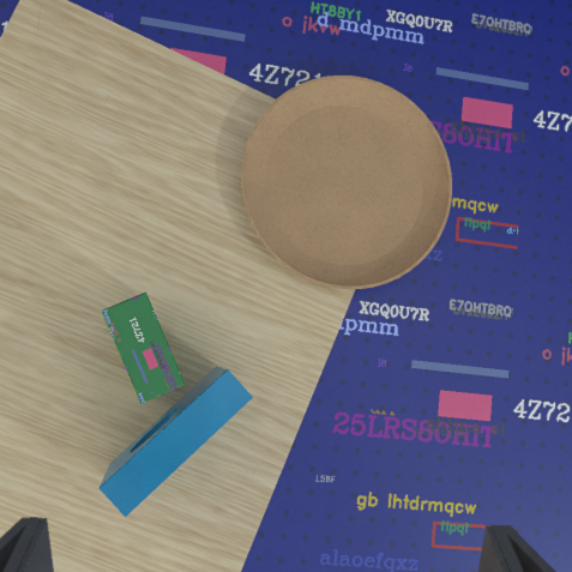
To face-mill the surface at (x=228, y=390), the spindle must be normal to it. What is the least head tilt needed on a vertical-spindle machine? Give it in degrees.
0°
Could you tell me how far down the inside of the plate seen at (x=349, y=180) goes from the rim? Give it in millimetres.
10 millimetres
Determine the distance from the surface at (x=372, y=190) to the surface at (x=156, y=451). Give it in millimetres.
222 millimetres
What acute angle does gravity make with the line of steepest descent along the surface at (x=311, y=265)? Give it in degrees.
62°
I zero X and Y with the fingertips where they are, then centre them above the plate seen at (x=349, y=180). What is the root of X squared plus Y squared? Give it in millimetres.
179 millimetres
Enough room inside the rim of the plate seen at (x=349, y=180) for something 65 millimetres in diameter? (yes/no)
Yes
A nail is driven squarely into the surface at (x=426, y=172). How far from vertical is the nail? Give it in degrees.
23°
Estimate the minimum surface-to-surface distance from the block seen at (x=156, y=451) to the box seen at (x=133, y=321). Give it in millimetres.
10 millimetres
